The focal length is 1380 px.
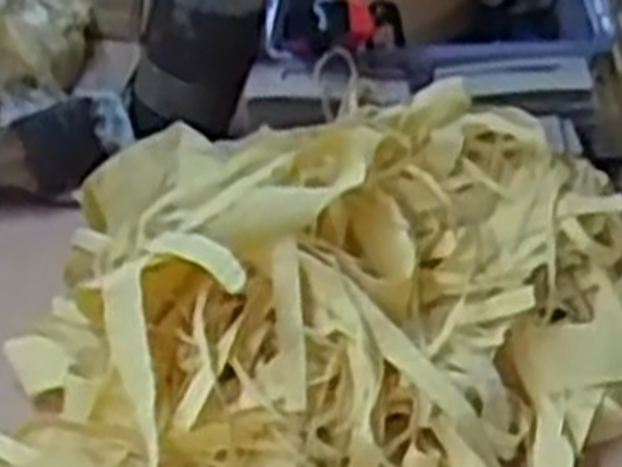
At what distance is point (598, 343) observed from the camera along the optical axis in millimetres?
495

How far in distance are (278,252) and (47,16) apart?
23.7 cm

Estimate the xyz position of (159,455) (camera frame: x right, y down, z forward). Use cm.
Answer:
(-5.1, 7.5, 47.1)

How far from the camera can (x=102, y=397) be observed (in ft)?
1.613

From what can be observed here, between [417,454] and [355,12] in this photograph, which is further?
[355,12]

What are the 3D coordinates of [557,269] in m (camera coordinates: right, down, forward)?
(0.094, 0.014, 0.518)

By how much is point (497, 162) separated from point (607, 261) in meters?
0.069

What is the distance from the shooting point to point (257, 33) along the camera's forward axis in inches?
25.74

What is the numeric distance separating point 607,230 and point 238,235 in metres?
0.151

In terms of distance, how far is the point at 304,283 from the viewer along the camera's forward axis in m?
0.479

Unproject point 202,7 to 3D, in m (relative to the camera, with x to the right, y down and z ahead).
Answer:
(-0.049, -0.102, 0.642)

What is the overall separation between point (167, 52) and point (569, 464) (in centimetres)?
29.3

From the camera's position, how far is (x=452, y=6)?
74.9cm

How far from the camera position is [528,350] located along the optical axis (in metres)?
0.506

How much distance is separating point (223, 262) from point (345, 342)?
0.054 metres

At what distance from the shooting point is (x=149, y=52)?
2.163 feet

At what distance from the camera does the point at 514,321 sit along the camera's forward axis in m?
0.493

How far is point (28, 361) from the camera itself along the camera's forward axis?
53.4 centimetres
